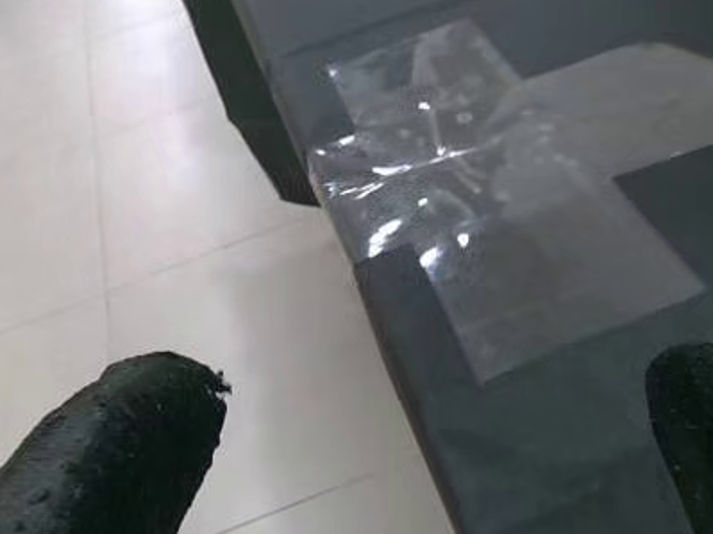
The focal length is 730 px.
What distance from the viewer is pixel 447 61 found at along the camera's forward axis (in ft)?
1.21

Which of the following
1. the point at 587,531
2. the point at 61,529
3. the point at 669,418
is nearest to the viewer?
the point at 61,529

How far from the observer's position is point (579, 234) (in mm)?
263

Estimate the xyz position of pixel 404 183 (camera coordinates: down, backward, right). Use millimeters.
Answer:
(-34, -304, 20)

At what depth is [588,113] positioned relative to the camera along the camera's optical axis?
31.3 cm

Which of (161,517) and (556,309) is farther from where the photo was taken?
(556,309)

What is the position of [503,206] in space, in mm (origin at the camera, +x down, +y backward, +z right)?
(-23, -282, 56)

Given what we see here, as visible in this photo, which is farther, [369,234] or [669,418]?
[369,234]

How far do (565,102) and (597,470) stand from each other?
7.07 inches

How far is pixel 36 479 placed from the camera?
0.07m

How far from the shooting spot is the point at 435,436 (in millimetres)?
220

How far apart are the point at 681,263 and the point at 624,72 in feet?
0.40

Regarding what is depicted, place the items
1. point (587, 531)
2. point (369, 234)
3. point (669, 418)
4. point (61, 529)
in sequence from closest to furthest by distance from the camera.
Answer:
point (61, 529) → point (669, 418) → point (587, 531) → point (369, 234)

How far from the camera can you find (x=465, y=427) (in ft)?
0.72

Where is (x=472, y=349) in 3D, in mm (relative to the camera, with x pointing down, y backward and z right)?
(27, -239, 38)

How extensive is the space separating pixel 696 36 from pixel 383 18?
0.17 m

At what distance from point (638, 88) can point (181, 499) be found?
0.29 m

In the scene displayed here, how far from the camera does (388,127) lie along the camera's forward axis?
338mm

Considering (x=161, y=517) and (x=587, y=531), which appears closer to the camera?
(x=161, y=517)

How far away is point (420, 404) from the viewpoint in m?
0.23

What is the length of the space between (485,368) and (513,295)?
0.03 m

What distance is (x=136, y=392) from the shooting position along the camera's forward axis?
8.4cm

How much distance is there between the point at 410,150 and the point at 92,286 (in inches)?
43.71
